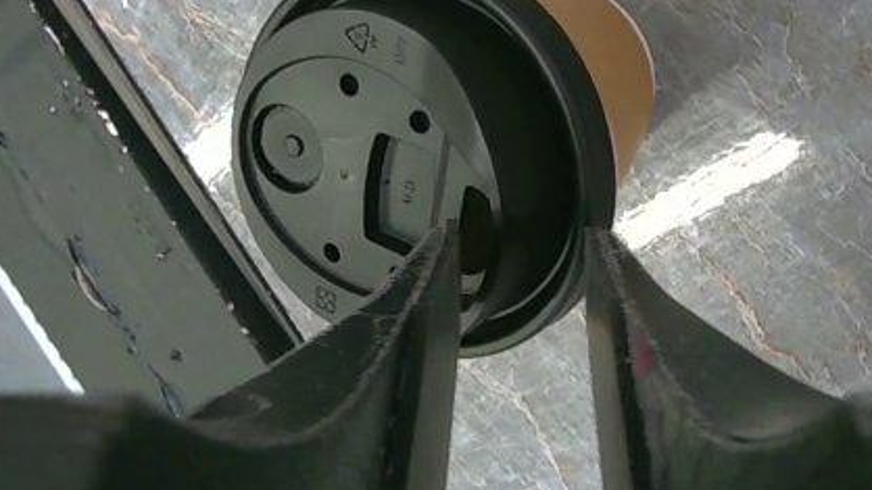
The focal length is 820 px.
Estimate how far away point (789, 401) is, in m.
0.073
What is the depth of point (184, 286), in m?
0.346
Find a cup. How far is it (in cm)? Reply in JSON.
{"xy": [610, 63], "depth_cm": 19.3}
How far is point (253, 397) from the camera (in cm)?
7.7
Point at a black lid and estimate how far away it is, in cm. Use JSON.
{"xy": [341, 155], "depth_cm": 16.0}
